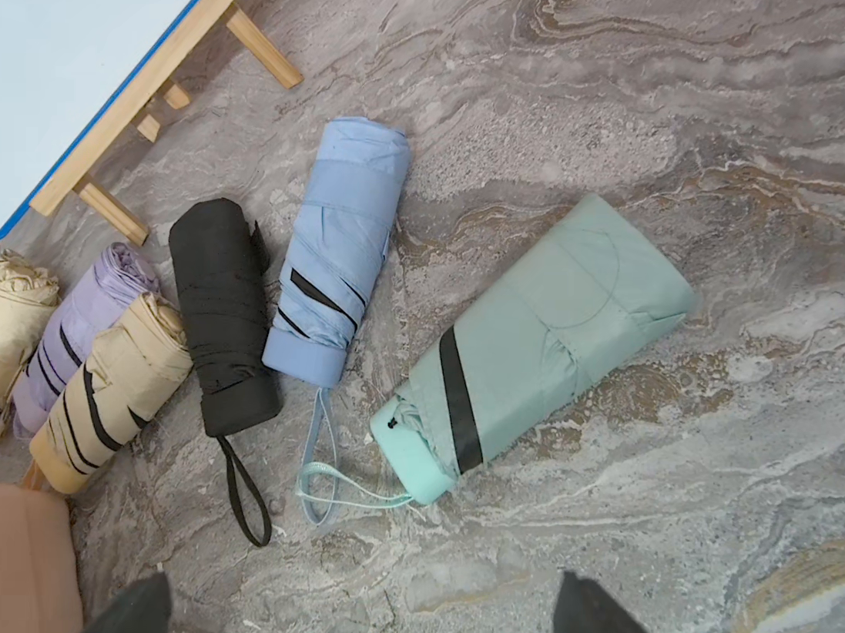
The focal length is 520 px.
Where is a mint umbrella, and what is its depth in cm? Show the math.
Position in the image: (536, 343)
Opposite edges: (398, 478), (651, 242)
Size in the image = √((651 - 398)² + (478 - 242)²) = 346 px
Physical size ≈ 16.3 cm
Distance from the camera = focal length · physical size / size in the image = 520 · 16.3 / 346 = 24.5 cm
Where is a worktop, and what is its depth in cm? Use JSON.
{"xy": [777, 497], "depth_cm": 22.4}
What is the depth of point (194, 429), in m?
0.377
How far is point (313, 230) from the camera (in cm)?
32.1
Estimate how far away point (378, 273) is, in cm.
32.4
